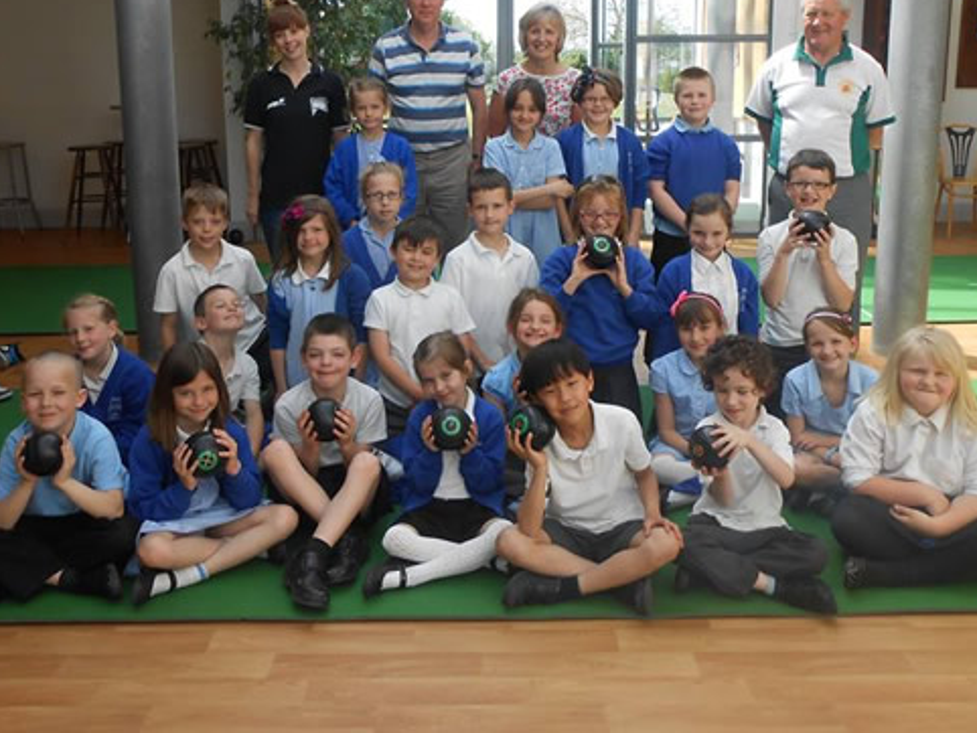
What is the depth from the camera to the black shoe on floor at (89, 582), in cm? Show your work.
Opposite edges: (56, 578), (123, 591)
Actual span across the view ~ 17.7 cm
Span in pixels = sqrt((123 - 56)**2 + (591 - 578)**2) = 68 px
Focal length ~ 1130 px
Distance = focal length * actual span / span in pixels = 1130 * 17.7 / 68 = 294.1 cm
